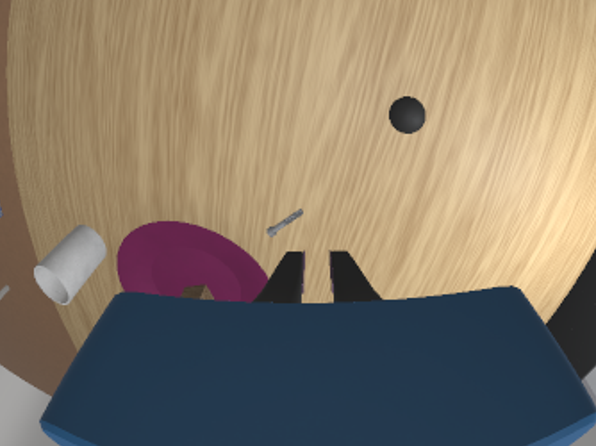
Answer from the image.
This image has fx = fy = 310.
### Between pixel [496, 95] and the ball @ [407, 115], how far is it, in inches? Roughly is fine. Digits only.
5

### Find the distance between the mug @ [70, 264] and the bolt @ [282, 223]. In inches, please. Roughly is fine. Digits only.
12

### Which of the plate @ [186, 263] and the ball @ [407, 115] is at the greater distance from the camera?
plate

### What depth does the camera see pixel [552, 145] at, in inches? Roughly is fine. Digits only.
13

### In the actual world, the plate @ [186, 263] is how far from pixel [99, 2], in inches? Roughly is fine. Digits only.
14

### Guess how far the bolt @ [282, 223] is from the lens. In inches, please. Roughly is fine. Digits only.
15

### Which lies at a shorter distance from the camera: the mug @ [70, 264] or pixel [99, 2]?
pixel [99, 2]

